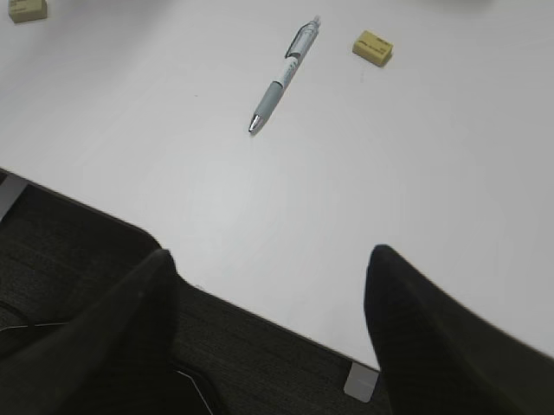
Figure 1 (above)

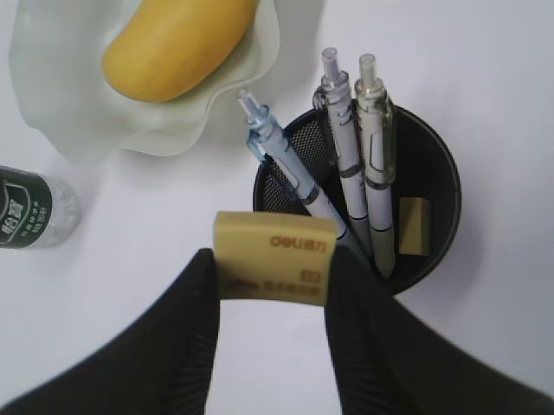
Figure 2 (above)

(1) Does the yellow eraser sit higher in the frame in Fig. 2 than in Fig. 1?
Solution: No
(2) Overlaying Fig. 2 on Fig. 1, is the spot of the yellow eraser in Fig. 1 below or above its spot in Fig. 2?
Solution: Above
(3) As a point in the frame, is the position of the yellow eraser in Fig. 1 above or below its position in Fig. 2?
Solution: Above
